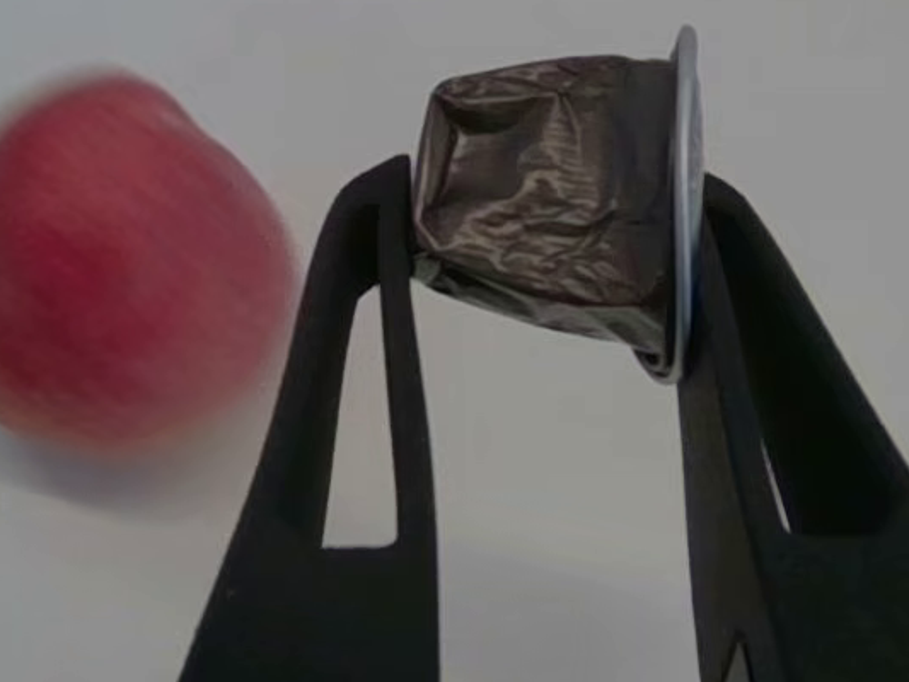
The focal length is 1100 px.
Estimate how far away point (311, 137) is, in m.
0.292
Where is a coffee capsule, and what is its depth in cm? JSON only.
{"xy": [553, 198], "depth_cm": 10.9}
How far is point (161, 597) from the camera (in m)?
0.230
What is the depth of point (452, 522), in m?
0.234
